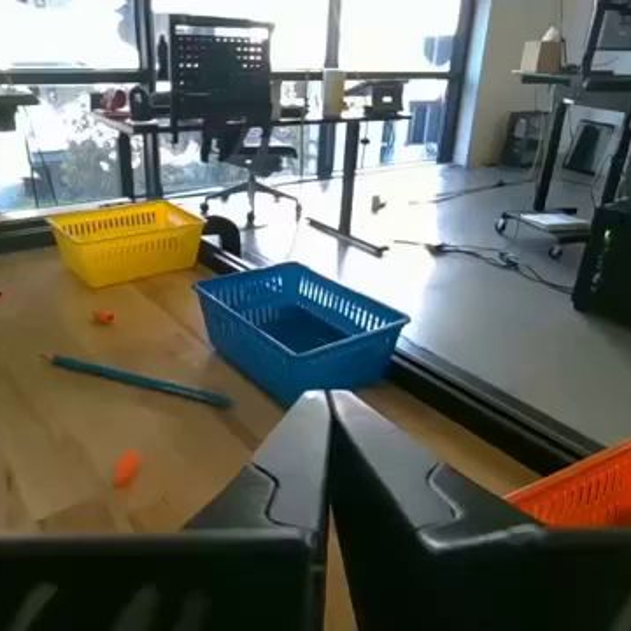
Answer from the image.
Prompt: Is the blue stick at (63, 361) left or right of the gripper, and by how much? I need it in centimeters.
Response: left by 18.5 cm

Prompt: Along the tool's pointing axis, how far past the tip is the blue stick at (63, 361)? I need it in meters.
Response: 0.320 m

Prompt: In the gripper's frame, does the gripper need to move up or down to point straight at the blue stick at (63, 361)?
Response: down

